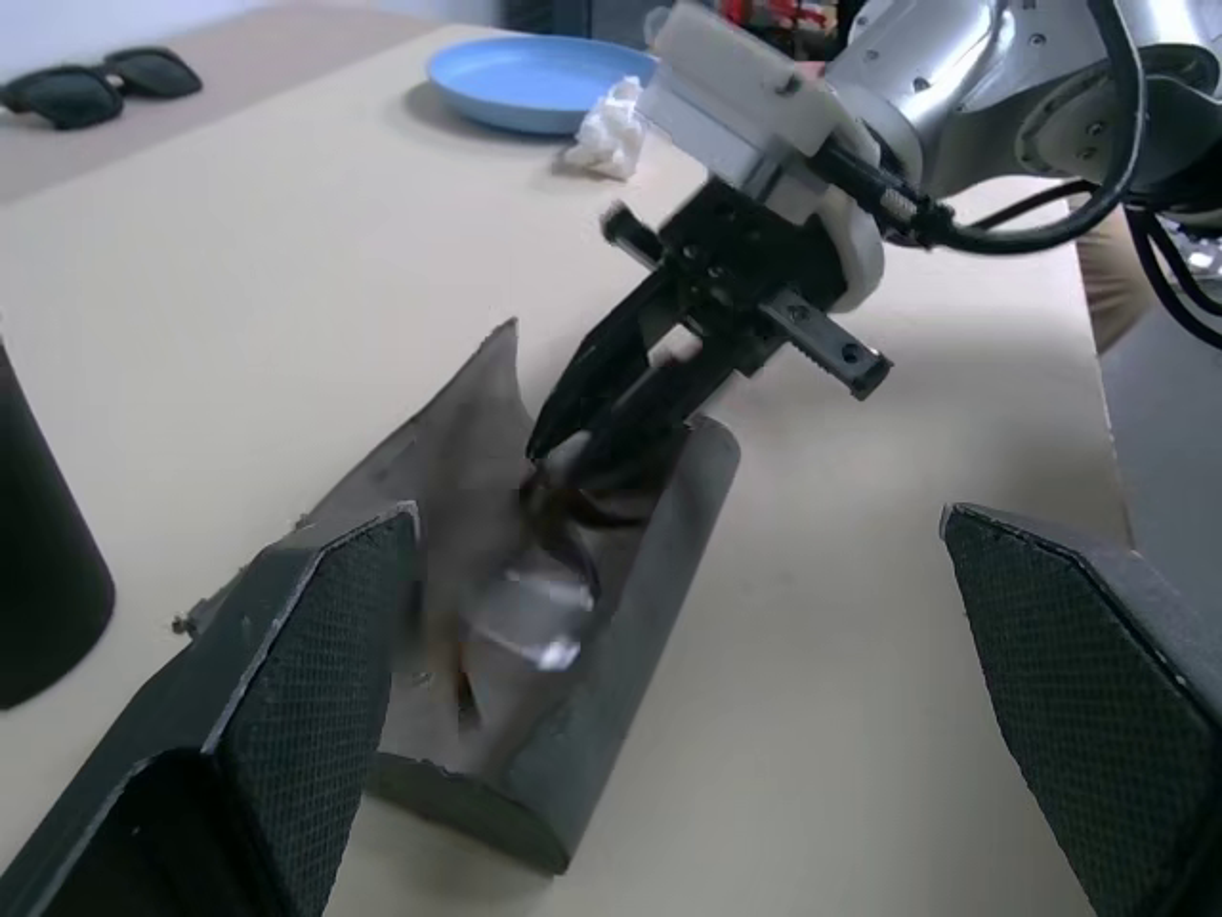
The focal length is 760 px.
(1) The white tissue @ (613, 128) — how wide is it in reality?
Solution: 4 cm
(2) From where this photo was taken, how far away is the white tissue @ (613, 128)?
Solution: 49 cm
